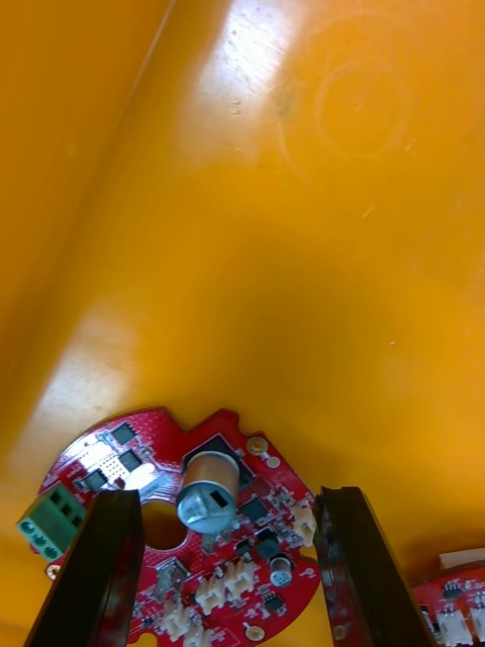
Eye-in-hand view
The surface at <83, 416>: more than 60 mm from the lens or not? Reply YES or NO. YES
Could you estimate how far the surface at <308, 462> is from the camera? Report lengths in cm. The z-distance from the camera to the surface at <308, 462> is 12.5 cm.
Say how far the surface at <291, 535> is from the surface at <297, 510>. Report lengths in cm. The surface at <291, 535> and the surface at <297, 510> sit about 1.0 cm from each other.
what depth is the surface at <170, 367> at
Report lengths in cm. The estimated depth of the surface at <170, 367> from the camera is 11.4 cm.
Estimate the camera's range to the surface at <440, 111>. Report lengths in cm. The surface at <440, 111> has a depth from the camera of 9.2 cm.
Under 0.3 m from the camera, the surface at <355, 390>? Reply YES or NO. YES
